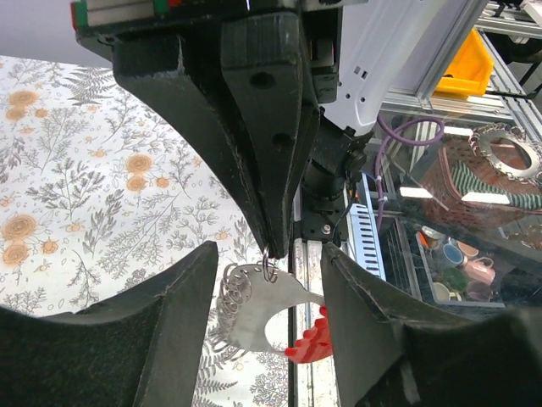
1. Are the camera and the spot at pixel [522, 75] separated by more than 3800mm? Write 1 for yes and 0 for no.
0
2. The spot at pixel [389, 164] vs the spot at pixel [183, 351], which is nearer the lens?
spot at pixel [183, 351]
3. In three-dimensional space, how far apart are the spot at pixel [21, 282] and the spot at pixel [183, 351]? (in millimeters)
421
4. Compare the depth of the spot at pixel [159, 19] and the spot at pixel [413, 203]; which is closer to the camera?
spot at pixel [159, 19]
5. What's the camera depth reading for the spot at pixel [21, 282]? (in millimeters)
398
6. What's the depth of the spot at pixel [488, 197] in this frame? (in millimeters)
587
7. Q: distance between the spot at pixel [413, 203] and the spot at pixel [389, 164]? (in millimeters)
88
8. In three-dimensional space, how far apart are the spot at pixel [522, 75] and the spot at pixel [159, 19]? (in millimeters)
2006
